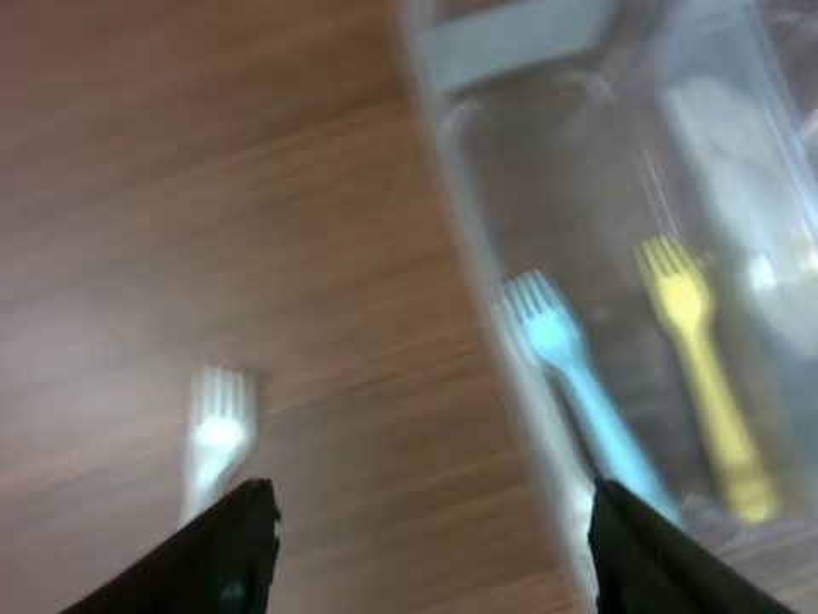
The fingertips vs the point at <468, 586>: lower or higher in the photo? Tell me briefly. In the photo, the fingertips appear higher than the point at <468, 586>.
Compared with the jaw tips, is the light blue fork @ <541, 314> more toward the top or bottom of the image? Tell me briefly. The light blue fork @ <541, 314> is nearer the top of the image than the jaw tips.
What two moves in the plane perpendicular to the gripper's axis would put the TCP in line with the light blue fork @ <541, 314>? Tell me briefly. Move 58 millimetres to the right and 66 millimetres down.
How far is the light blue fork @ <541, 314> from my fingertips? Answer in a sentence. The light blue fork @ <541, 314> is located 221 millimetres from the end effector's fingertips.
